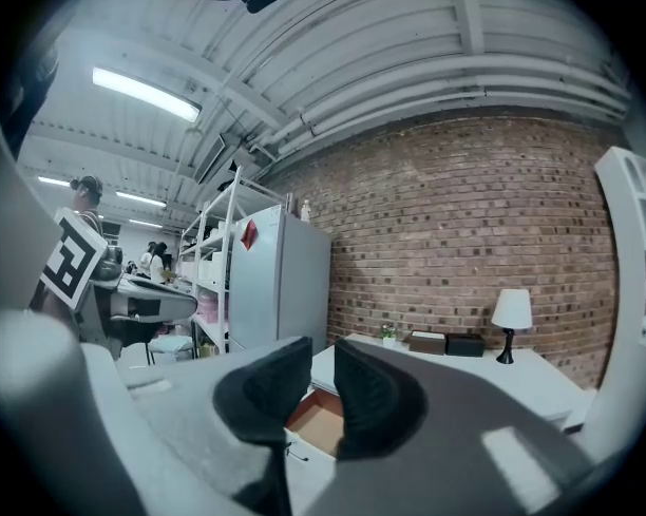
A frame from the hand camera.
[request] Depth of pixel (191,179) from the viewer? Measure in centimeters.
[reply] Approximately 260.2 cm.
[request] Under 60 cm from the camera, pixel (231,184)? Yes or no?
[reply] no
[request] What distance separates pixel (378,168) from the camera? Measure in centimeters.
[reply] Close to 116.6 cm.
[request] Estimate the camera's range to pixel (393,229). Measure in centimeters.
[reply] That's 105.4 cm.
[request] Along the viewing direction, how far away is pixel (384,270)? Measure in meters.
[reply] Approximately 1.055 m.
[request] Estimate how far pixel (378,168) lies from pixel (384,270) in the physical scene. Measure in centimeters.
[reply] Somewhere around 82.0 cm.
